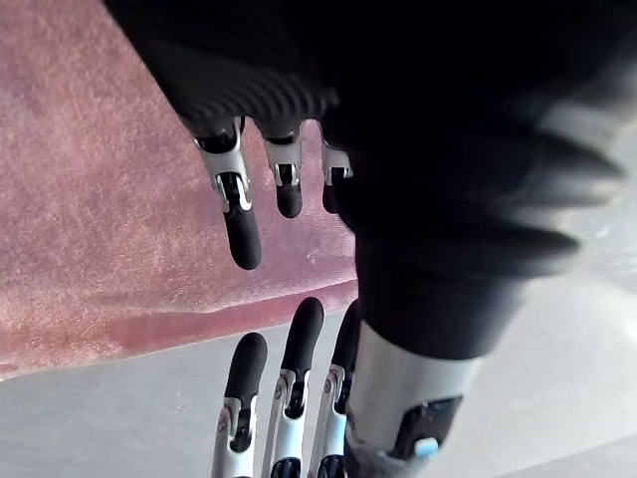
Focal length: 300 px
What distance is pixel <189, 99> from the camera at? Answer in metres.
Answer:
around 0.081 metres
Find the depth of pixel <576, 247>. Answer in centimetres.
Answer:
around 6.8 centimetres
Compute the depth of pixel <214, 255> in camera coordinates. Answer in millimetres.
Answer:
around 301 millimetres
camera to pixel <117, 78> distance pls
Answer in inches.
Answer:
around 8.0 inches
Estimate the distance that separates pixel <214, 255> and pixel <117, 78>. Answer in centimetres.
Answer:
around 15.9 centimetres
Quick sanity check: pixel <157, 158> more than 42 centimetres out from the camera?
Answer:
no
